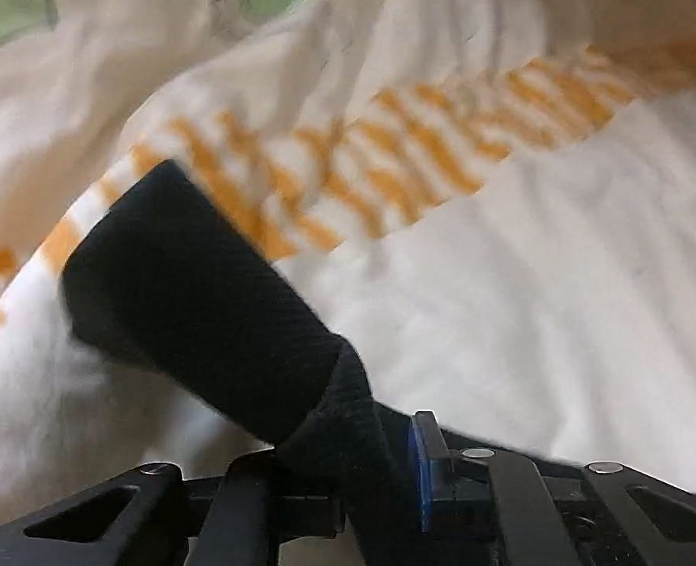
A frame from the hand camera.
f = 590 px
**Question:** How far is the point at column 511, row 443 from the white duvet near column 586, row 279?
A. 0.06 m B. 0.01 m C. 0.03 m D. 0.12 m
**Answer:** D

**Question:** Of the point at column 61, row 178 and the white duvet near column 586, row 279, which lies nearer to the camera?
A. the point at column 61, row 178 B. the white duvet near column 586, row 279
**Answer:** A

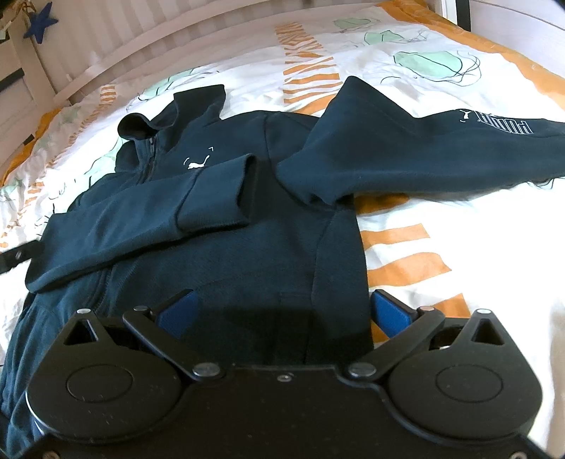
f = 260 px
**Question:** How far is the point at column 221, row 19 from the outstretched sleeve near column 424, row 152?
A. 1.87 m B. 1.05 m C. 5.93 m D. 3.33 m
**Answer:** B

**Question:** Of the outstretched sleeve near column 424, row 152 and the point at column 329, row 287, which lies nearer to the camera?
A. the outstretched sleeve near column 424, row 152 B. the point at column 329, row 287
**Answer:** B

